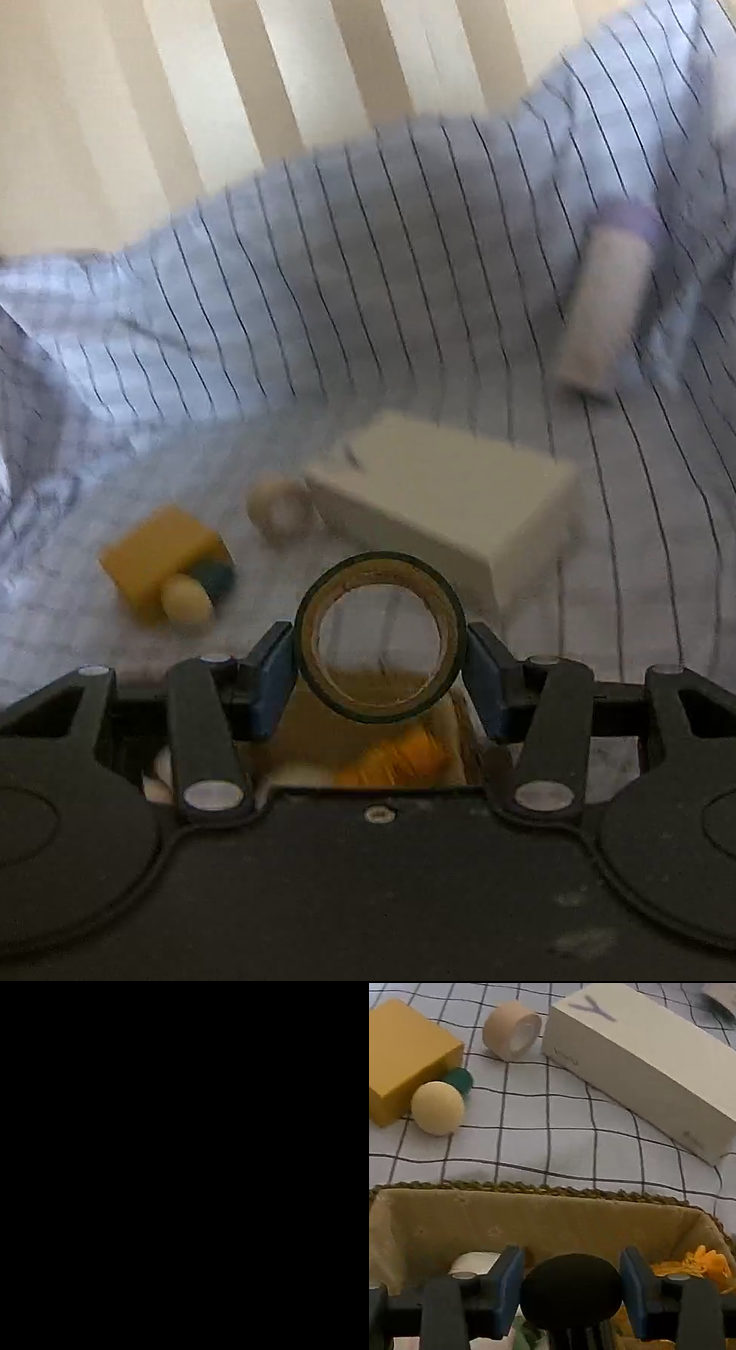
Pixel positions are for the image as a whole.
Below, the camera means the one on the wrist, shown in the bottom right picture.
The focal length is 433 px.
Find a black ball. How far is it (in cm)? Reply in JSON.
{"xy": [571, 1290], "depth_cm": 12.6}
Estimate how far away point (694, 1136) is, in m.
0.329
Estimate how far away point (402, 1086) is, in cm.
27.6
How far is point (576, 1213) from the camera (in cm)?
27.1
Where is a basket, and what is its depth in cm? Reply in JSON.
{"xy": [525, 1210], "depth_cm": 26.1}
